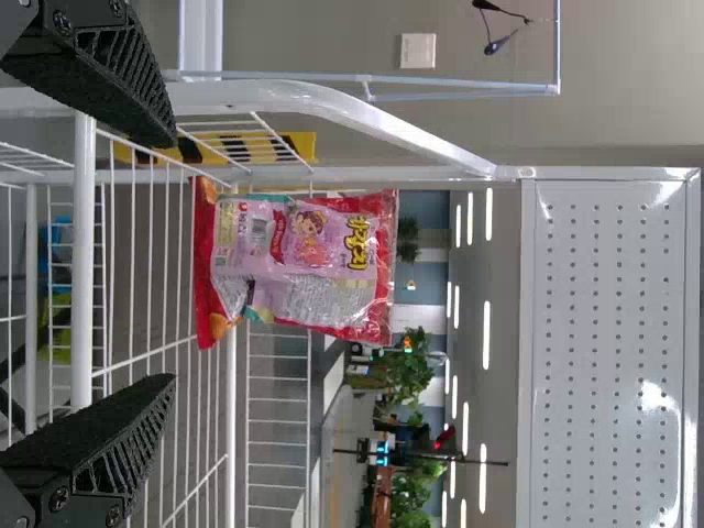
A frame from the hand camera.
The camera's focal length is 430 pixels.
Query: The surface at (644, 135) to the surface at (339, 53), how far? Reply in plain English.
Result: Just about 1.06 meters.
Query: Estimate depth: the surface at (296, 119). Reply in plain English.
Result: I'd say 1.56 meters.
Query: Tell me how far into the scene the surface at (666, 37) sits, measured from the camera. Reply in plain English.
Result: Approximately 1.39 meters.
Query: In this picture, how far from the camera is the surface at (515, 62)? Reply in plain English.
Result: 1.45 meters, roughly.
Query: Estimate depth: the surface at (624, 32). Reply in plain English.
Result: Close to 1.40 meters.
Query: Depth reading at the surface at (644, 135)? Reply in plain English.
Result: The depth is 1.40 meters.
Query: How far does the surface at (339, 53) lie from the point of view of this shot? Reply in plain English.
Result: I'd say 1.53 meters.
